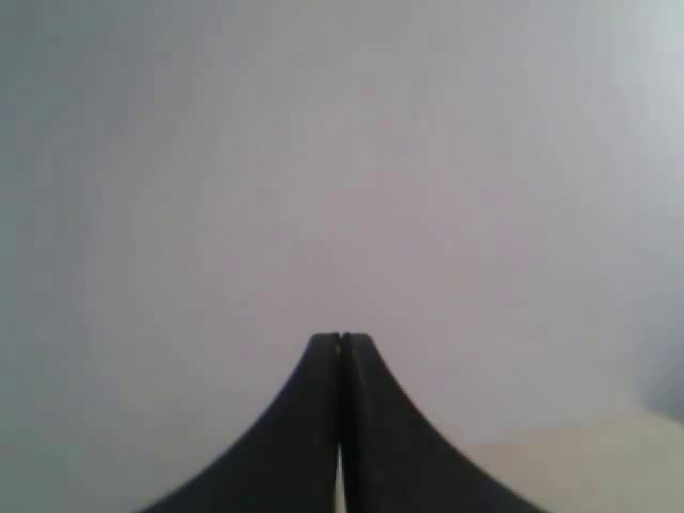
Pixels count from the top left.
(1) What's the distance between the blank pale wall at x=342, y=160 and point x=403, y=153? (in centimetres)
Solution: 7.7 centimetres
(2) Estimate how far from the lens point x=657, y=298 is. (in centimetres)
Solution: 84.3 centimetres
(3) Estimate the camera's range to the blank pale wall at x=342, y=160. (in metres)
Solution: 0.614 metres
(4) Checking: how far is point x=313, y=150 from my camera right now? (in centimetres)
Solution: 59.9 centimetres
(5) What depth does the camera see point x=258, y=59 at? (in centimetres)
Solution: 55.1 centimetres
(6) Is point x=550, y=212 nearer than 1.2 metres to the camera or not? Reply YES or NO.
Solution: YES
